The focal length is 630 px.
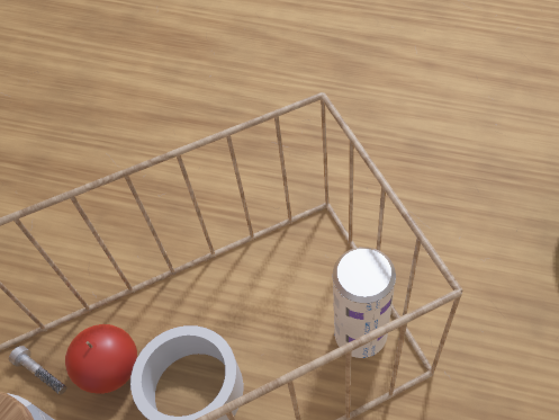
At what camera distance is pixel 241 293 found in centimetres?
67.3

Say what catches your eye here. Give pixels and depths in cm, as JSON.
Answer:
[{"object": "bolt", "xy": [35, 368], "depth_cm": 63.2}]

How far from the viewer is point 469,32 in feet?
2.835

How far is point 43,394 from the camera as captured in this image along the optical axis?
0.631 meters

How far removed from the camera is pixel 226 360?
582 mm

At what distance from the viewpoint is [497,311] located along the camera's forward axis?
63.4cm

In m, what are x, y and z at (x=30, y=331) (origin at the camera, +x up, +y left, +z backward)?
(-0.124, 0.251, -0.663)

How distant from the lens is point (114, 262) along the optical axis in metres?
0.630

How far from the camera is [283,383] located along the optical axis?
0.430 meters

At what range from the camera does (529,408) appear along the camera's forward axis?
1.893 ft

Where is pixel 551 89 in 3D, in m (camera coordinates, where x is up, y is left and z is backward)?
(0.155, -0.349, -0.795)
